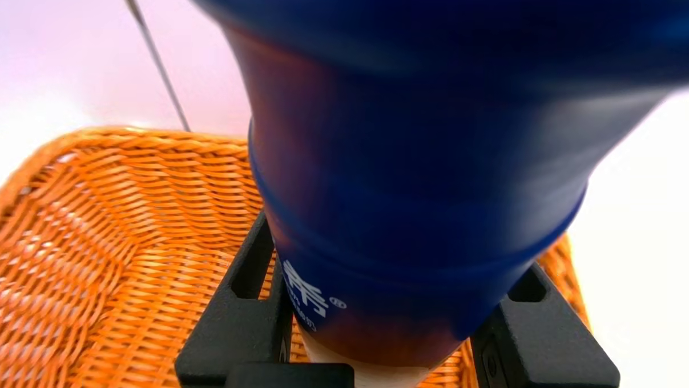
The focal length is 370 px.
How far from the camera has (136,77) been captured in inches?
7.69

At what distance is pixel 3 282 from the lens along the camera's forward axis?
0.187 metres

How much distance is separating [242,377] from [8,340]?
0.203 m

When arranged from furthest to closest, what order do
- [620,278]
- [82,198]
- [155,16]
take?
[620,278] > [82,198] > [155,16]

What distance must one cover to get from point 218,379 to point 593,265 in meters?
0.290

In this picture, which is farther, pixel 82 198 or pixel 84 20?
pixel 82 198

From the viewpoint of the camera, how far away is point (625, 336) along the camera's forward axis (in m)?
0.237

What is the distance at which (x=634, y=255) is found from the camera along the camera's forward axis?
276 mm

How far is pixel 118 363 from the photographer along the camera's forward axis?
0.709 ft

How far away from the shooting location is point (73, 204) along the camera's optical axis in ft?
0.732

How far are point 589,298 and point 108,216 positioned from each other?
331 millimetres

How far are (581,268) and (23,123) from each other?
0.391 meters

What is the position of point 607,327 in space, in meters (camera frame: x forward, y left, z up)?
(0.241, -0.173, -0.087)

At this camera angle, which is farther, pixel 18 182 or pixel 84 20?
pixel 18 182

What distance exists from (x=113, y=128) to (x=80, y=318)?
4.63 inches

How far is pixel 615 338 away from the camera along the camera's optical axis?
0.776ft

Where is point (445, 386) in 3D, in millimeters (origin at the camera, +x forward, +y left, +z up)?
(217, -60, -114)

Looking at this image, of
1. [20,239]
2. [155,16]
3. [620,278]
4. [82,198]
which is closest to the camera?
[155,16]

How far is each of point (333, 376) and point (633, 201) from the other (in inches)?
10.12

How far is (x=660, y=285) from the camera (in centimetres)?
26.1

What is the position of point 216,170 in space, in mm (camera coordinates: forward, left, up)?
(229, 79, 14)

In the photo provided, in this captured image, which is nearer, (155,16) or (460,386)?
(155,16)

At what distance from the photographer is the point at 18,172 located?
20.2cm
